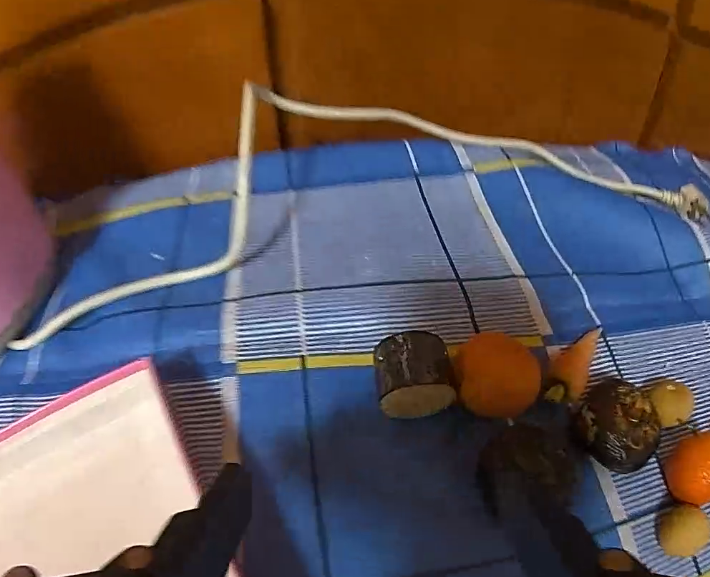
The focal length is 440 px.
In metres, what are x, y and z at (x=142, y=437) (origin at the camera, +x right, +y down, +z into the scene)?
(-0.101, 0.067, 0.181)

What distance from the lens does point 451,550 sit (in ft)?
0.501

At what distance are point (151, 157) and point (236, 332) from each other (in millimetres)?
229

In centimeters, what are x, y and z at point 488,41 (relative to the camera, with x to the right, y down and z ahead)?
(11.1, -22.0, 32.8)

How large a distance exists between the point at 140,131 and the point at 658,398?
42.4 centimetres

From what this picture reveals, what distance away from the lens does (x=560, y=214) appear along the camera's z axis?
29.8 centimetres

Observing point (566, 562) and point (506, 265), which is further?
point (506, 265)

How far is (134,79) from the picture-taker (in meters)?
0.304

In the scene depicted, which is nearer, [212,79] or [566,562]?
[566,562]

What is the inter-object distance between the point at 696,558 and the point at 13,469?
348 millimetres

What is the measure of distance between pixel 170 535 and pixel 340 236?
228 millimetres

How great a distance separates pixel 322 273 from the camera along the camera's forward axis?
0.260 metres

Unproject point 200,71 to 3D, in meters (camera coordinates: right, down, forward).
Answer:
(-0.126, -0.181, 0.315)

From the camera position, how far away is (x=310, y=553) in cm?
15.2

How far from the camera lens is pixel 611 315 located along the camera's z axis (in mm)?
241

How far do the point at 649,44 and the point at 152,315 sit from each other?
0.498 metres

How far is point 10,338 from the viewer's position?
8.83 inches

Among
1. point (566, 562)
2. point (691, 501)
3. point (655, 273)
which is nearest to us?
point (566, 562)

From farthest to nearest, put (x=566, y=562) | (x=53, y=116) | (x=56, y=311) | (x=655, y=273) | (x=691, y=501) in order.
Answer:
(x=53, y=116)
(x=655, y=273)
(x=56, y=311)
(x=691, y=501)
(x=566, y=562)

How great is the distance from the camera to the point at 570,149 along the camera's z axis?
387 mm

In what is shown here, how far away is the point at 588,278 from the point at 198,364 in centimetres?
24.4

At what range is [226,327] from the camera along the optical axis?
22.9 centimetres

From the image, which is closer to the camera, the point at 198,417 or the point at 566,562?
the point at 566,562
